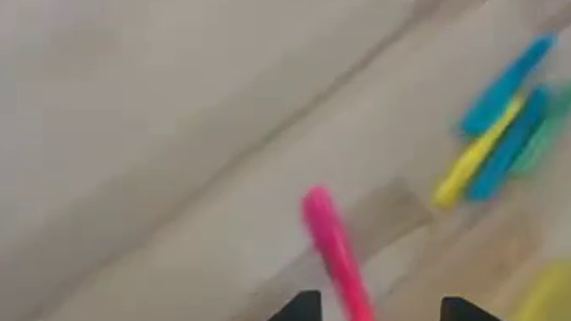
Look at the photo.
(1) A caption banner slides in from one edge of the photo. From which edge, top or bottom, must it come to cover the blue marker located at [494, 98] before the yellow marker located at [451, 189]?
Solution: top
(2) Does the yellow marker located at [451, 189] appear somewhere other than right of the photo's centre?
Solution: no
(3) If a scanner read the photo column by column starting from the left, which would it reach first: the yellow marker located at [451, 189] or the neon pink marker located at [325, 225]?
Solution: the neon pink marker
(4) If this photo were flipped top-to-bottom, which side of the neon pink marker located at [325, 225] would the blue marker located at [494, 98] be on: right or left?
Solution: right
(5) After a horizontal flip of this photo, the gripper would be on which side of the blue marker located at [494, 98]: left or right?
Solution: right
